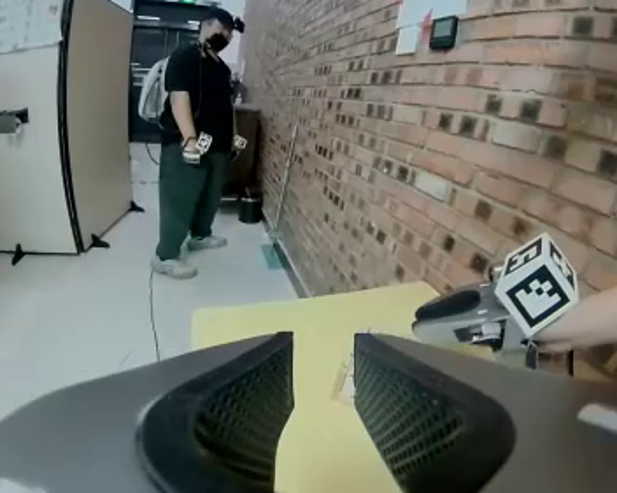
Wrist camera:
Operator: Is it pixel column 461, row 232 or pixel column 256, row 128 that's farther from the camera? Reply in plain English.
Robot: Looks like pixel column 256, row 128.
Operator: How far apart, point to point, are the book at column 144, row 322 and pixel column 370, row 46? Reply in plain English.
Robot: I can't answer that: there isn't a book in the photo.
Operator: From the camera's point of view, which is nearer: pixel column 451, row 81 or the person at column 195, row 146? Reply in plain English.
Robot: Pixel column 451, row 81 is the nearer one.
